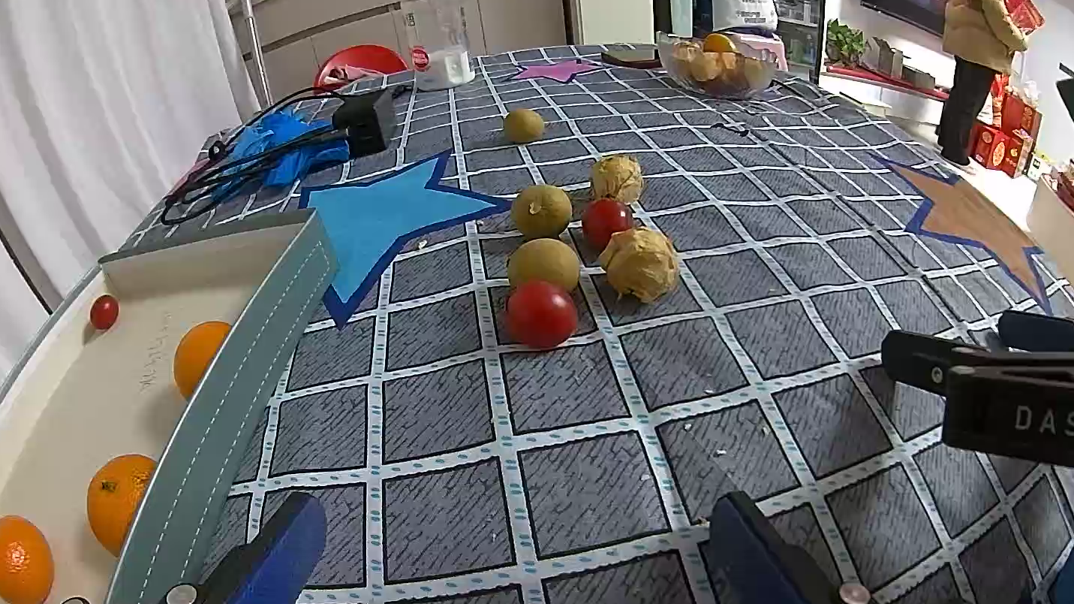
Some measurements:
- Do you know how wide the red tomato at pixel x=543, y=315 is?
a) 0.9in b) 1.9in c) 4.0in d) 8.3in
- a)
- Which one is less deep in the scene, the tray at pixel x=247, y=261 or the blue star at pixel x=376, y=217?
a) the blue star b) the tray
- b)
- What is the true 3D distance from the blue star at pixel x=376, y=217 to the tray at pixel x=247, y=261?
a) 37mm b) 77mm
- b)
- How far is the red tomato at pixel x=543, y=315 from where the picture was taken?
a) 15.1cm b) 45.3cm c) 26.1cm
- a)
